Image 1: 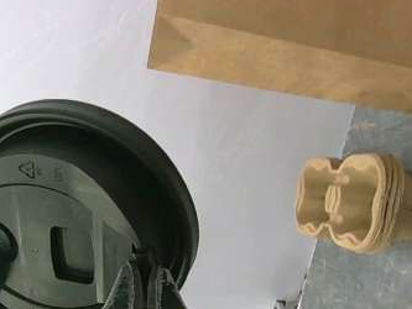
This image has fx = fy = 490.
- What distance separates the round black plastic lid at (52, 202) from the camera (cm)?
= 14.1
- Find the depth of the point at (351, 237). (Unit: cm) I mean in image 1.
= 53.7
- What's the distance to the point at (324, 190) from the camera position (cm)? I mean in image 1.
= 64.1
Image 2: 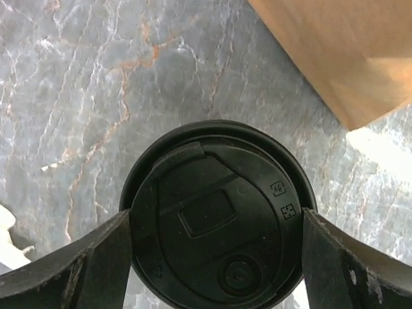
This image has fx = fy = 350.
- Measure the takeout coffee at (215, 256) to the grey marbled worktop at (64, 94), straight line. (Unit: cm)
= 18.5
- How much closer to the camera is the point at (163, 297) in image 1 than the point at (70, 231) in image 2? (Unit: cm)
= 14.8
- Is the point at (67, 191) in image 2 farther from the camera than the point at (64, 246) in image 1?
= Yes
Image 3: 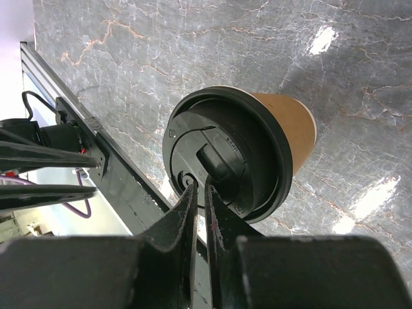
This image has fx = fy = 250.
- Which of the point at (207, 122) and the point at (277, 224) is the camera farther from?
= point at (277, 224)
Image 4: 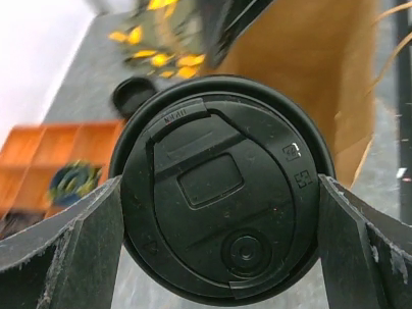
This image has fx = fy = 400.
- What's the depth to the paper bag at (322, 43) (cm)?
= 43.7
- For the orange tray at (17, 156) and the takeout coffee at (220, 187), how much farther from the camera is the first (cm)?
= 66.2
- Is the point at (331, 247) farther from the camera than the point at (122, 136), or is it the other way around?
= point at (122, 136)
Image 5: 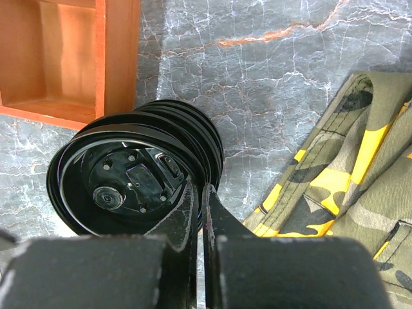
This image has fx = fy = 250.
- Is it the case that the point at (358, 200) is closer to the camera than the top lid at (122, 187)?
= No
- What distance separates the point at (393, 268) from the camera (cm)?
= 17.8
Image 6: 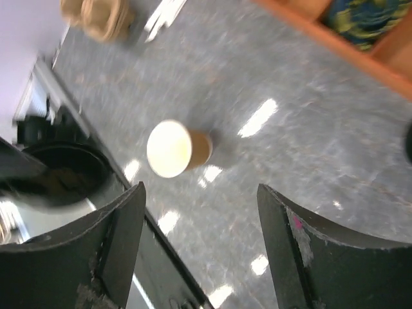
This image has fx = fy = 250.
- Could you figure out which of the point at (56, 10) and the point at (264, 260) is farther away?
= point at (56, 10)
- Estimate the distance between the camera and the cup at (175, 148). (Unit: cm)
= 39.8
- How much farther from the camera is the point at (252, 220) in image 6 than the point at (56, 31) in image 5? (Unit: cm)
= 22.0
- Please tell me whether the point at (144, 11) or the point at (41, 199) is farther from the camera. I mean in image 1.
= point at (144, 11)
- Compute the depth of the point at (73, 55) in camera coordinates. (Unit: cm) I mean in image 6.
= 68.4
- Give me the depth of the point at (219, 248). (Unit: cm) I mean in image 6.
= 46.6
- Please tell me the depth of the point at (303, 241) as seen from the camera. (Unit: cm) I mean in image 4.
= 14.0
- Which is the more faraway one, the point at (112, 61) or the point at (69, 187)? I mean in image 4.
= point at (112, 61)
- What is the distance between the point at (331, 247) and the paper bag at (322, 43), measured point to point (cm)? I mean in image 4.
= 35.8
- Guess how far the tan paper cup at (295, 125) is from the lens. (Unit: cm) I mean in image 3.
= 15.9
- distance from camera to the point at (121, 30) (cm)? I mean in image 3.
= 33.5
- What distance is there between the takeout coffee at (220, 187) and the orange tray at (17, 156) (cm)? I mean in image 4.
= 76.2
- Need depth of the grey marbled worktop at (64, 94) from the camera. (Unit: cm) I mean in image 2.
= 26.3
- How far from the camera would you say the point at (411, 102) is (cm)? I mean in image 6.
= 31.6
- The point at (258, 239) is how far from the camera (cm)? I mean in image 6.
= 42.6
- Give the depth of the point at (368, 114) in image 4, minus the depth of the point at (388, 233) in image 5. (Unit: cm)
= 14.9
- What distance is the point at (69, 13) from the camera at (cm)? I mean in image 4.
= 95.2
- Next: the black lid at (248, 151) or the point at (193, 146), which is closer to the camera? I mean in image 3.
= black lid at (248, 151)
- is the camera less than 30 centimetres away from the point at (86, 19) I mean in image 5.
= Yes
